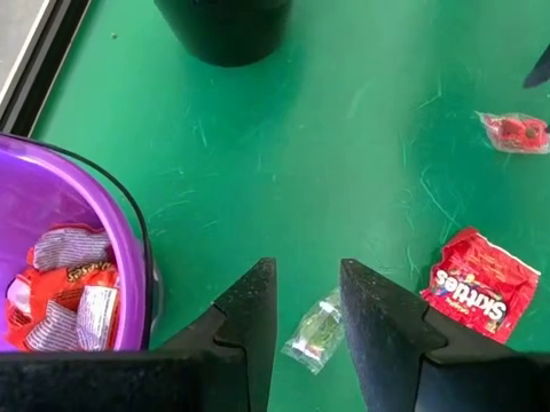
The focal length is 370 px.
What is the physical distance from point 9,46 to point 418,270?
155.2cm

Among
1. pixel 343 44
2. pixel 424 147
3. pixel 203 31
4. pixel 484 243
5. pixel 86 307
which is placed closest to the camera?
pixel 86 307

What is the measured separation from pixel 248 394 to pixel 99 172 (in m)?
0.31

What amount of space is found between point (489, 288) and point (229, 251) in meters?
0.21

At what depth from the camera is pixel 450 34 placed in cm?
33.8

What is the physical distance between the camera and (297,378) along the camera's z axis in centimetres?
28.3

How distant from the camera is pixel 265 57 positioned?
33.8cm

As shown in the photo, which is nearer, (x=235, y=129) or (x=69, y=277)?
(x=69, y=277)

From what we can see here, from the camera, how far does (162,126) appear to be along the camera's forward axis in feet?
1.08

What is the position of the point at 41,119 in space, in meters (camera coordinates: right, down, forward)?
(-0.210, -0.078, 0.332)

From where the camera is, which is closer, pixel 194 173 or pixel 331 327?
pixel 331 327

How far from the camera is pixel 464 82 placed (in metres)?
0.33

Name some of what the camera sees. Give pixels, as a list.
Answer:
- clear greenish candy (315, 335)

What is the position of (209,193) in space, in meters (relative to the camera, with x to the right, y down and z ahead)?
(-0.056, -0.010, 0.315)

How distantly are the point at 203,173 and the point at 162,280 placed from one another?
0.10 m

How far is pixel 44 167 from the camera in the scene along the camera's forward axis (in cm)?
18.3

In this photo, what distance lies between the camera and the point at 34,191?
229mm

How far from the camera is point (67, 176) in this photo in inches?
7.10
